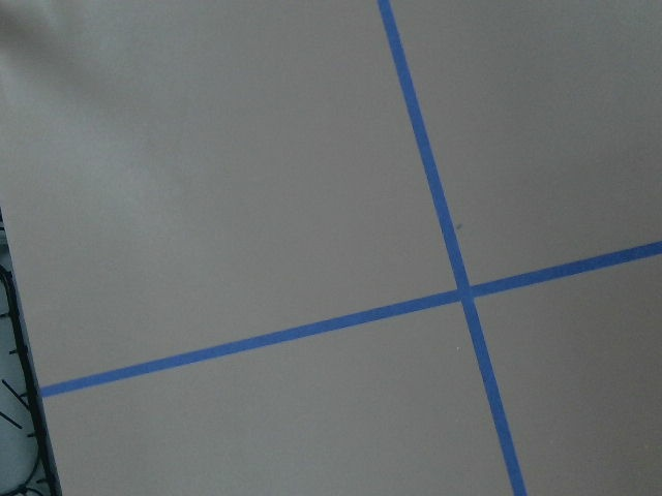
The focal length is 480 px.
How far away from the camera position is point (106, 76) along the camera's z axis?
452 millimetres

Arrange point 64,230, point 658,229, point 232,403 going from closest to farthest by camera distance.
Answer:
1. point 658,229
2. point 232,403
3. point 64,230

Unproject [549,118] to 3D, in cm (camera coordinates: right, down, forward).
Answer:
(17.7, -10.7, 38.9)

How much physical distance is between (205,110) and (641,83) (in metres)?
0.365

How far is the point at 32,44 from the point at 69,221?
179 millimetres

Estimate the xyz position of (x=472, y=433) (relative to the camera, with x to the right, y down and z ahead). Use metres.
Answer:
(0.115, 0.150, 0.392)

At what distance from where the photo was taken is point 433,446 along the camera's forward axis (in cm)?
39.7

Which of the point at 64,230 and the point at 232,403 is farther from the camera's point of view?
the point at 64,230

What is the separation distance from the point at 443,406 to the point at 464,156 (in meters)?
0.208

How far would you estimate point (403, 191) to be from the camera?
1.331 ft

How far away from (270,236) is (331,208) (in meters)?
0.059

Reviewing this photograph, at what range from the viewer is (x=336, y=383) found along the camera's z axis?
411 millimetres

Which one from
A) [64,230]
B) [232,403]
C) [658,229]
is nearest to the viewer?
[658,229]

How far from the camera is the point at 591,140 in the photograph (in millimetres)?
383

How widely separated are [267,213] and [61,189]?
20.4cm

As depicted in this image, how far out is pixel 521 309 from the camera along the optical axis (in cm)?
38.9

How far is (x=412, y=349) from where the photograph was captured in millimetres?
401

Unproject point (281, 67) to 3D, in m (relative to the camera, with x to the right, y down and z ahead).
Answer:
(-0.044, -0.162, 0.425)

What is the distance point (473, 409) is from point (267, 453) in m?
0.180

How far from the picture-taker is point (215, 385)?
42.8cm

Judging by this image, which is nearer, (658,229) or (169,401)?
(658,229)

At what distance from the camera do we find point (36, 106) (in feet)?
1.519

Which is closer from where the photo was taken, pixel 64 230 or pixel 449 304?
pixel 449 304
